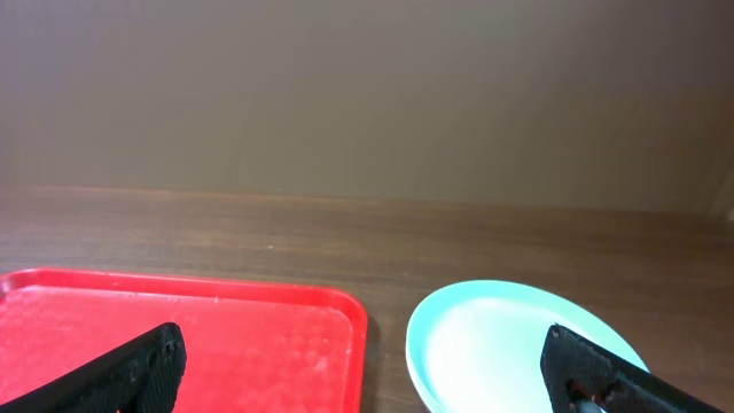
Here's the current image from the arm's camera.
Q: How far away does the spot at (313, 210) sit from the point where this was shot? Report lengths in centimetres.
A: Roughly 59.1 centimetres from the viewpoint.
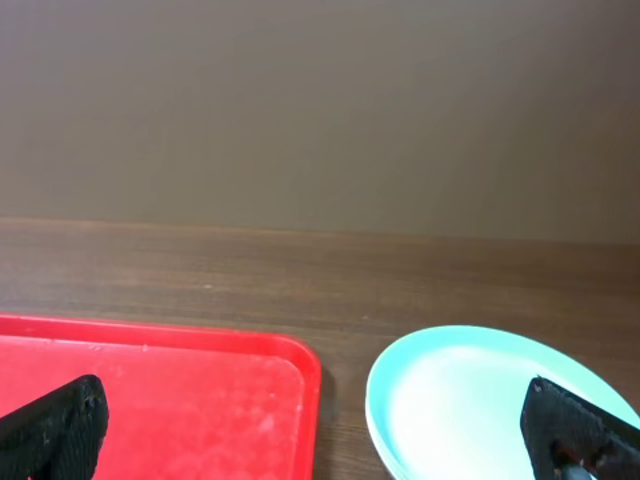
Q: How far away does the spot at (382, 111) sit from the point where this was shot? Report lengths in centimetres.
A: Roughly 55.8 centimetres from the viewpoint.
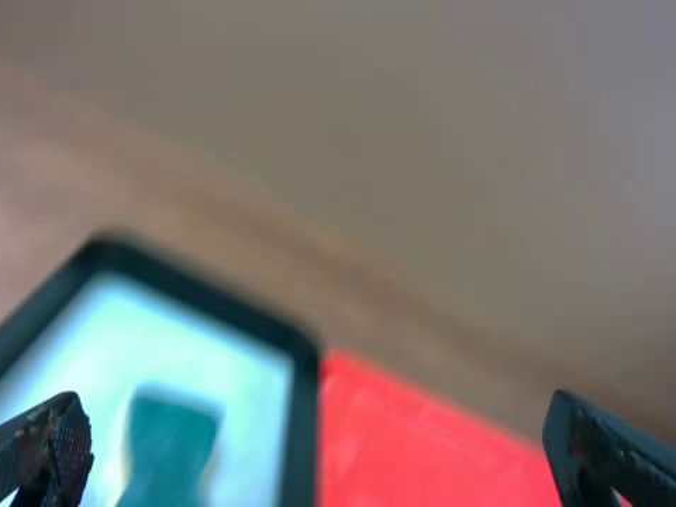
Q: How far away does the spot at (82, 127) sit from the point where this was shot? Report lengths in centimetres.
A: Roughly 50.6 centimetres from the viewpoint.
